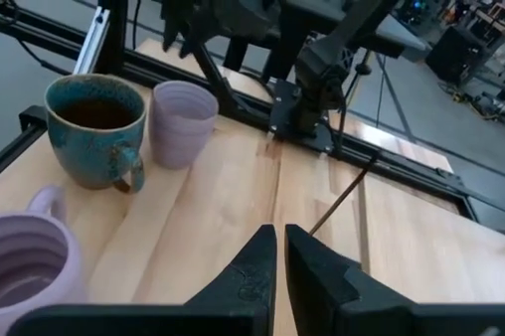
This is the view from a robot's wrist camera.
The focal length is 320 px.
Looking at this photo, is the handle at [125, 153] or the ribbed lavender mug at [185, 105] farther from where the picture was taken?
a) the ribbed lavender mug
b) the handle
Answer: a) the ribbed lavender mug
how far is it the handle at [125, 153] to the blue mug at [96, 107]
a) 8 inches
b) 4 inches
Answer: b) 4 inches
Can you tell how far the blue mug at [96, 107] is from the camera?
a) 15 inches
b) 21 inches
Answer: a) 15 inches
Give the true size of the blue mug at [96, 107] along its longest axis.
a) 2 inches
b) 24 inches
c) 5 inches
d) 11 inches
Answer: c) 5 inches
